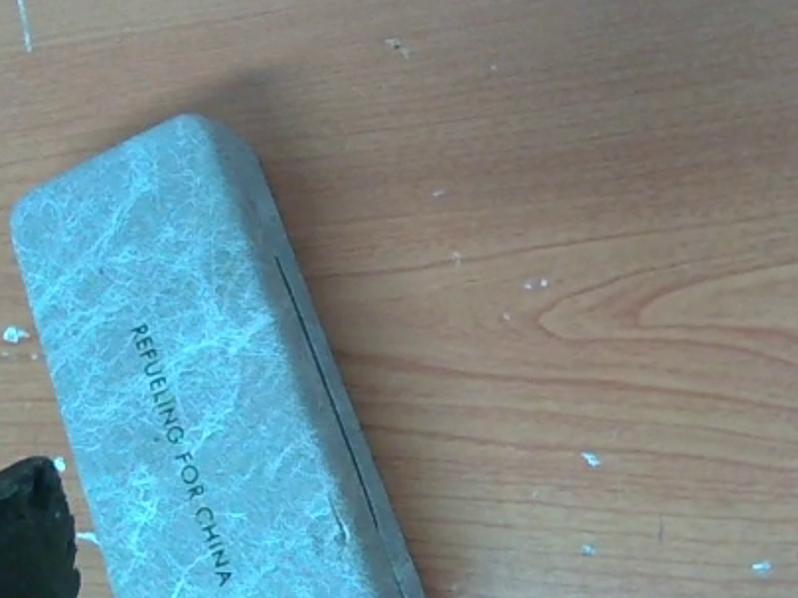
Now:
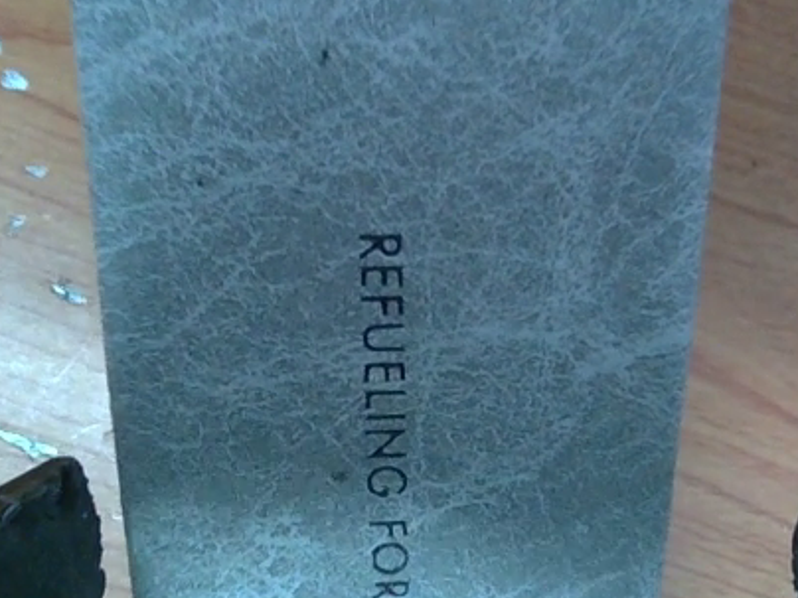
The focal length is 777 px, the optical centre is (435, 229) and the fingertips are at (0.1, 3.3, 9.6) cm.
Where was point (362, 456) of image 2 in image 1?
[162, 425]
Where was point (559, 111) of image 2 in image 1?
[181, 253]
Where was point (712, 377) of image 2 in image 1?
[411, 369]
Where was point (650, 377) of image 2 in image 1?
[260, 342]
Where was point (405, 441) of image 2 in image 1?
[176, 411]
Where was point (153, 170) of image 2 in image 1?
[59, 335]
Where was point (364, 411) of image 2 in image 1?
[156, 404]
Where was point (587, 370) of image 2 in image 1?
[233, 349]
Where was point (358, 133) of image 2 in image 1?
[119, 292]
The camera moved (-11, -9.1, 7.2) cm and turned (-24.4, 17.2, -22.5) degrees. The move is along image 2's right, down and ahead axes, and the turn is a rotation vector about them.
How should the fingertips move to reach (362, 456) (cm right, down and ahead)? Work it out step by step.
Same point in image 1: (162, 425)
Lens distortion: small
With the camera's turn undone = (162, 425) rotated by (24.4, -17.2, 22.5) degrees = (-143, -98)
Parallax in y = -98 - 456 = -554 px
Pixels from centre = -98 - 229 = -327 px
Depth = (focal length * move down - pixels from centre * move ahead) / parallax = (777 * (-9.1) - (-327) * 7.2) / (-554) = (-7070.7 - (-2354.4)) / (-554) = -4716.3 / (-554) = 8.5 cm
Right of the camera = (x - centre x) * depth / focal length = (362 - 435) * 8.5 / 777 = -0.8 cm
Down from the camera = (y - centre y) * depth / focal length = (456 - 229) * 8.5 / 777 = 2.5 cm
From the fingertips = (right, down, depth) - fingertips = (-0.8, 2.5, 8.5) - (0.1, 3.3, 9.6) = (-0.9, -0.8, -1.1) cm
Would closing now pinch that exact spot? maybe
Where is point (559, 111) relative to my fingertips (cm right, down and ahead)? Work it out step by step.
Same point in image 1: (181, 253)
Lens distortion: small
With the camera's turn undone = (181, 253) rotated by (24.4, -17.2, 22.5) degrees = (-75, -308)
Parallax in x = -75 - 559 = -634 px
Pixels from centre = -75 - 435 = -510 px
Depth = (focal length * move right - pixels from centre * move ahead) / parallax = (777 * (-11) - (-510) * 7.2) / (-634) = (-8547 - (-3672)) / (-634) = -4875 / (-634) = 7.7 cm
Right of the camera = (x - centre x) * depth / focal length = (559 - 435) * 7.7 / 777 = 1.2 cm
Down from the camera = (y - centre y) * depth / focal length = (111 - 229) * 7.7 / 777 = -1.2 cm
From the fingertips = (right, down, depth) - fingertips = (1.2, -1.2, 7.7) - (0.1, 3.3, 9.6) = (1.1, -4.5, -1.9) cm
Would closing now pinch that exact spot? no
